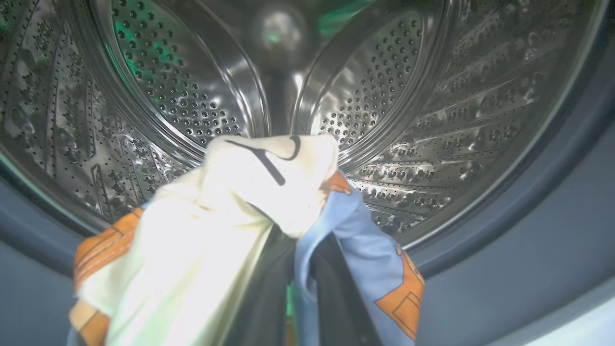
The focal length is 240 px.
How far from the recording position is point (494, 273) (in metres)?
0.134

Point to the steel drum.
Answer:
(423,110)

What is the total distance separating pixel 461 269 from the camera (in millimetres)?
148

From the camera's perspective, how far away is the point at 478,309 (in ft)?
0.431

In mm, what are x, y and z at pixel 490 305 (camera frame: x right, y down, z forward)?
(103, 77, 128)

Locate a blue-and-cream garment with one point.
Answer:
[226,226]

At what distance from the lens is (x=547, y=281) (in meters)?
0.114

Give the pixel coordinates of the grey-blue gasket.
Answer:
[553,207]

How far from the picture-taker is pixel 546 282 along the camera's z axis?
11.4cm

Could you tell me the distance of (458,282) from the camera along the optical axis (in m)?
0.145

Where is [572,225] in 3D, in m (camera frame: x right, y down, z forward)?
(0.131, 0.028, 0.110)

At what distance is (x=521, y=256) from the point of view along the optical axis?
0.127m

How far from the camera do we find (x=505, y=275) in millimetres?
129
